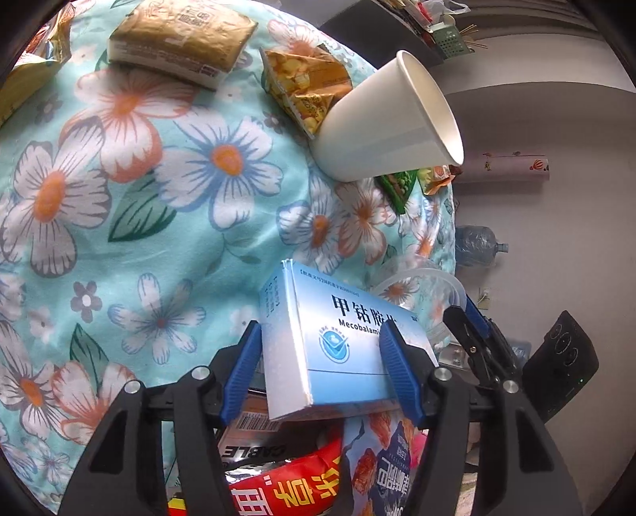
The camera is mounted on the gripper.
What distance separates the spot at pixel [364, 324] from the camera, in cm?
Along the camera's viewing axis, the spot at pixel [364, 324] is 12.6 cm out.

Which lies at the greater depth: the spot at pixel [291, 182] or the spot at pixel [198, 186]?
Between the spot at pixel [291, 182] and the spot at pixel [198, 186], the more distant from the lens is the spot at pixel [291, 182].

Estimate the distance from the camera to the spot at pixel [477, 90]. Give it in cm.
As far as I can tell, the spot at pixel [477, 90] is 70.3 cm from the camera.

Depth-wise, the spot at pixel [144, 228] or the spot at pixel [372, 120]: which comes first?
Depth-wise, of the spot at pixel [144, 228] and the spot at pixel [372, 120], the nearer is the spot at pixel [144, 228].

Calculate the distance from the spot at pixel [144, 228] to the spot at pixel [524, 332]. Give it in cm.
The vector from the spot at pixel [144, 228] to the spot at pixel [524, 332] has a length of 199.3 cm.

